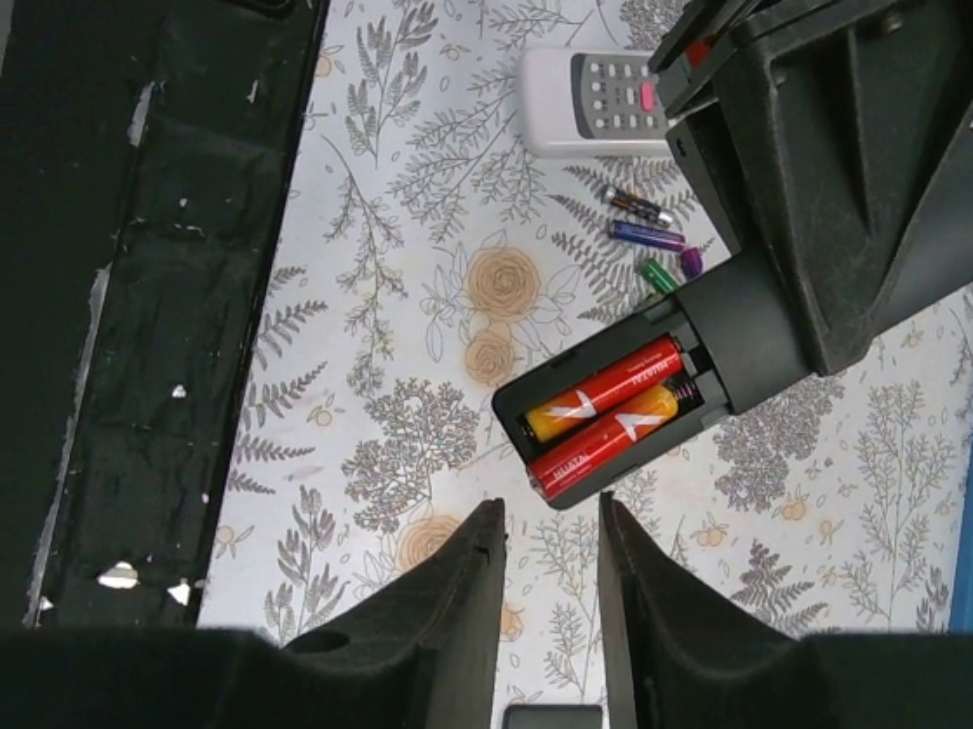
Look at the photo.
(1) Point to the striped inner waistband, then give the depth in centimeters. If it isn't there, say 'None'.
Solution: None
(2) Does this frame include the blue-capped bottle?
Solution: no
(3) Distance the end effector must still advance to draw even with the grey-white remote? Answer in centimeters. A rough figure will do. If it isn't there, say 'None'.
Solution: That'd be 29 cm.
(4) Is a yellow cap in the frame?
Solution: no
